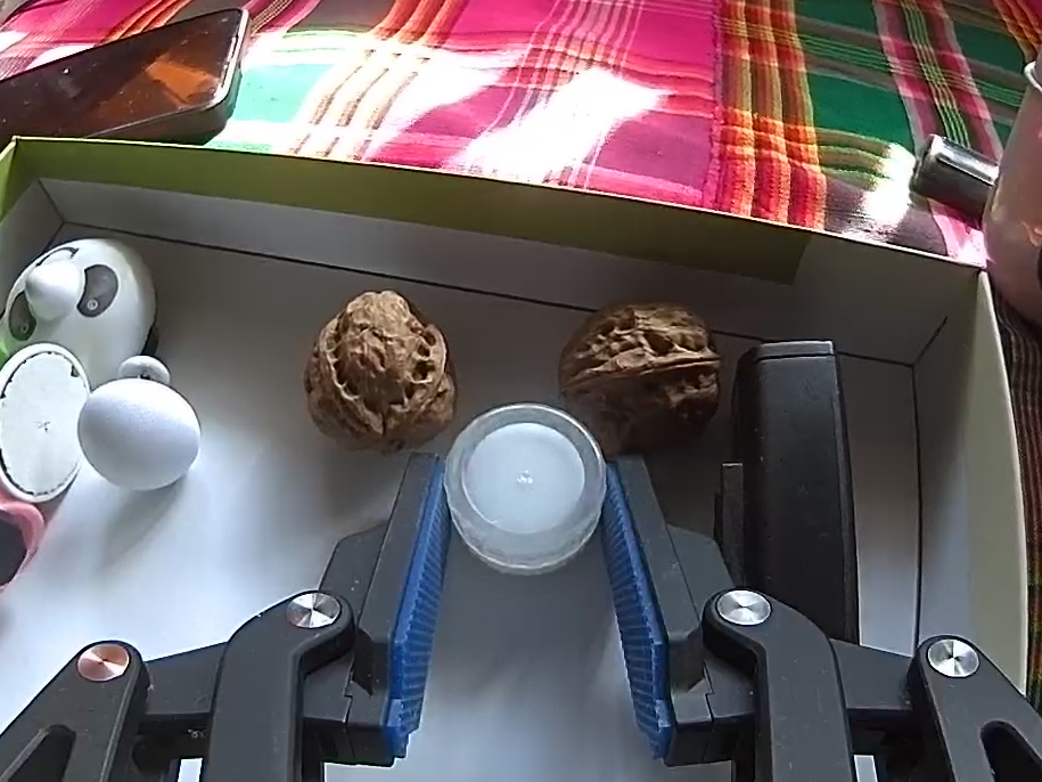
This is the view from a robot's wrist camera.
The estimated width of the small white jar near [525, 488] is 2.6 centimeters.
